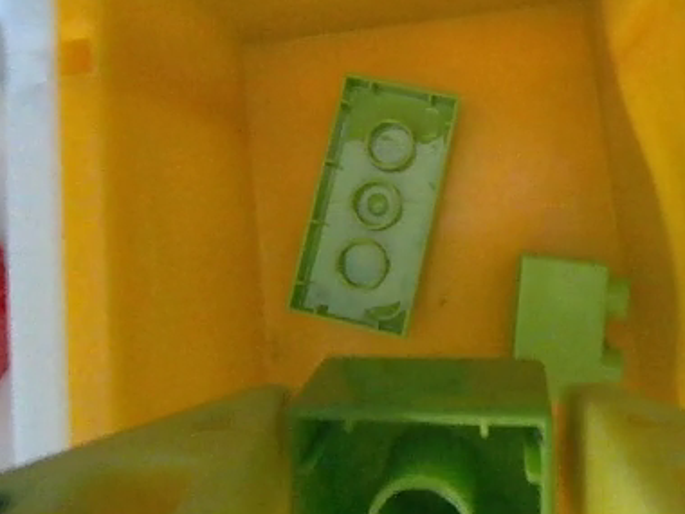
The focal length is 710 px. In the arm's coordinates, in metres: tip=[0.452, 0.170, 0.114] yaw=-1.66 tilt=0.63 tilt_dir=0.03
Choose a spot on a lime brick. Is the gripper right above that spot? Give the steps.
Lime brick: at (419, 495)
Going straight down, the gripper lands at: (427, 420)
Gap right in the picture ≈ 0.000 m
Gap up in the picture ≈ -0.007 m
Picture right, in the arm's axes = (cos(yaw), sin(yaw)) = (cos(-1.66), sin(-1.66)) = (-0.089, -0.996)
Picture up, in the arm's axes = (-sin(yaw), cos(yaw)) = (0.996, -0.089)
Move = gap right × picture right + gap up × picture up = 0.000 × (-0.089, -0.996) + (-0.007) × (0.996, -0.089) = (-0.007, 0.001) m
Target = tip + move = (0.452, 0.170) + (-0.007, 0.001) = (0.445, 0.171) m
Distance to move = √((-0.007)² + 0.001²) = 0.007 m
Lined up (within 0.02 m)? 0.007 < 0.02, so yes
